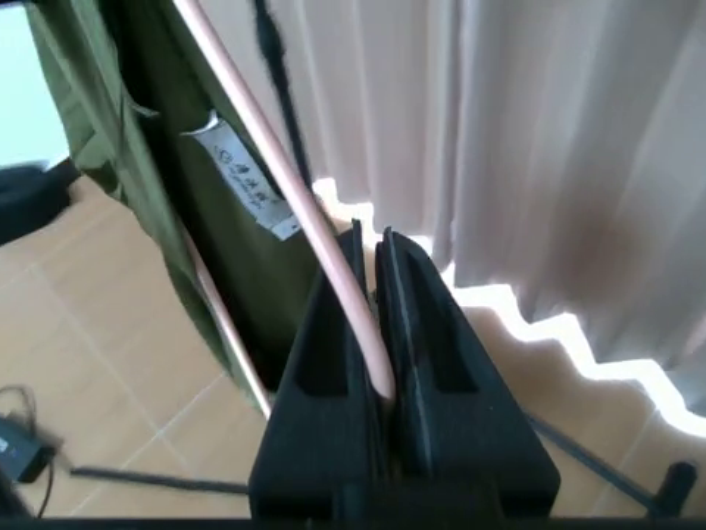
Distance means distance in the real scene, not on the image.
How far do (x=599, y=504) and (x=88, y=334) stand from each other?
4.365ft

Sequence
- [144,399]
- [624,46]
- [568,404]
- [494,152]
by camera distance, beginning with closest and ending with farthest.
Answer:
[624,46] → [494,152] → [568,404] → [144,399]

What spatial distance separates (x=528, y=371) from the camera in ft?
3.383

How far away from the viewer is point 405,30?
2.355ft

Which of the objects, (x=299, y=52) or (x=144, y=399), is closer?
(x=299, y=52)

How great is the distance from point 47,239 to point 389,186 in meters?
1.263

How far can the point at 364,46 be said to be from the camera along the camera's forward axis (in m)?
0.779

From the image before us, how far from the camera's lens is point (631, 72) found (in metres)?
0.570

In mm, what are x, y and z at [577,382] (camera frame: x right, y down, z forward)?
(465, 242, 1004)

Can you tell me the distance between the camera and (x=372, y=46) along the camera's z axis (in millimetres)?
769

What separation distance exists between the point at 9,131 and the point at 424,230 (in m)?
1.464

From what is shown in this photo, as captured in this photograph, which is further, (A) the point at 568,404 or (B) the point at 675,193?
(A) the point at 568,404

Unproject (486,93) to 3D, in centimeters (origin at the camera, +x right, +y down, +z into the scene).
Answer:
(19.5, -25.0, 70.6)

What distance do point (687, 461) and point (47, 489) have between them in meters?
1.404

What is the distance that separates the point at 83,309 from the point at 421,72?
3.963 feet

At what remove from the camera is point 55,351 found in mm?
1358

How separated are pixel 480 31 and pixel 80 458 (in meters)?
1.275

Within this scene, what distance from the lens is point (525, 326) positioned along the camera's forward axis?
1079mm

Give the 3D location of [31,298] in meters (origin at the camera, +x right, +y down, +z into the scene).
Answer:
(-1.013, 0.104, 1.476)

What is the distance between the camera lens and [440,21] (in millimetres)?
676

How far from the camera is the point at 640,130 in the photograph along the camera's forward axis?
0.624 metres

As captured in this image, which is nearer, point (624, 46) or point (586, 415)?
point (624, 46)

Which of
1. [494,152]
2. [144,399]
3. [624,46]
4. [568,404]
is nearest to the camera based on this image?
[624,46]
